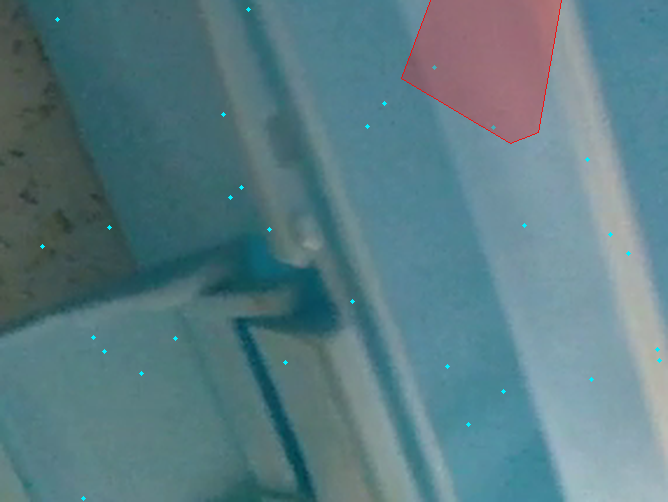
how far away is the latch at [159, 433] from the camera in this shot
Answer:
Roughly 13.9 centimeters.
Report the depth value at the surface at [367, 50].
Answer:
The depth is 21.0 centimeters.
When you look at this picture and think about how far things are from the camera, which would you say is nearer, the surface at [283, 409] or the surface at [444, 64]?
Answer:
The surface at [283, 409] is the nearer one.
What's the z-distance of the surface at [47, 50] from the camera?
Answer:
Approximately 16.0 centimeters.
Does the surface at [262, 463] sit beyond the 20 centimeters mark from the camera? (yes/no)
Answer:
No
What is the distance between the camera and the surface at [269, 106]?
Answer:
Looks like 11.2 centimeters.
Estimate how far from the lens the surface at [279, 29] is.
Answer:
About 10.9 centimeters.
